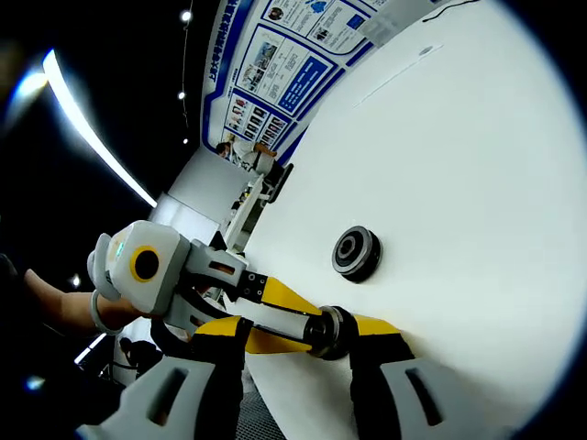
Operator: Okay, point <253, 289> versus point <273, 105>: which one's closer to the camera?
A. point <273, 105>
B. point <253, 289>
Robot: B
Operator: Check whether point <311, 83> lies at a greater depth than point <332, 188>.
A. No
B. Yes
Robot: B
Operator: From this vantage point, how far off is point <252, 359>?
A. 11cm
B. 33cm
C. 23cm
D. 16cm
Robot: C
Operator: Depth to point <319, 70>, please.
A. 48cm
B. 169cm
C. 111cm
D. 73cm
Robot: B
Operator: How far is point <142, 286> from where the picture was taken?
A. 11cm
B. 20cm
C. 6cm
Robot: A
